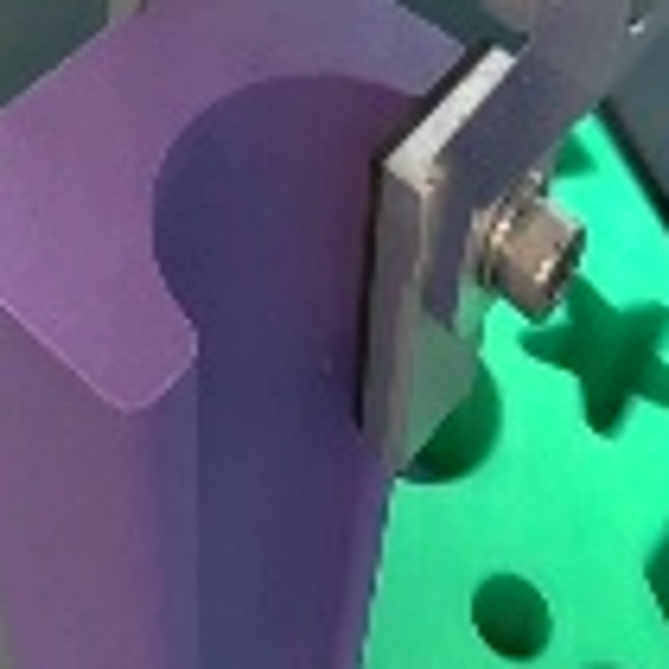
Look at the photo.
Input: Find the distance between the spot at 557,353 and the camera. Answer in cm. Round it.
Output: The spot at 557,353 sits about 36 centimetres away.
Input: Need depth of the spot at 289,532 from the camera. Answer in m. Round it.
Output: 0.18 metres or so.
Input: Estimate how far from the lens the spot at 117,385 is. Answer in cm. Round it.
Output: 10 centimetres from the camera.
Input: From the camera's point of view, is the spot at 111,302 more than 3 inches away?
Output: Yes
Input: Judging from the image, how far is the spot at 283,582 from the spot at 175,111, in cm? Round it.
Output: Approximately 8 centimetres.
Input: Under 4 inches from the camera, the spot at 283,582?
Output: No
